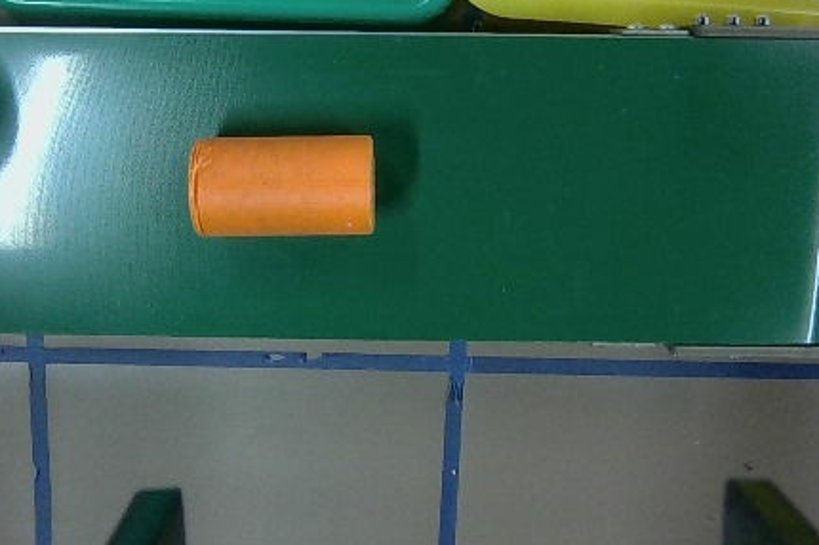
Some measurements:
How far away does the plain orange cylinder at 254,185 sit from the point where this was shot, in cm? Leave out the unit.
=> 38.5
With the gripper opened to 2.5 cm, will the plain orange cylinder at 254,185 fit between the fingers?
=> No.
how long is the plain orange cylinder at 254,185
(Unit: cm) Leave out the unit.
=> 8.1
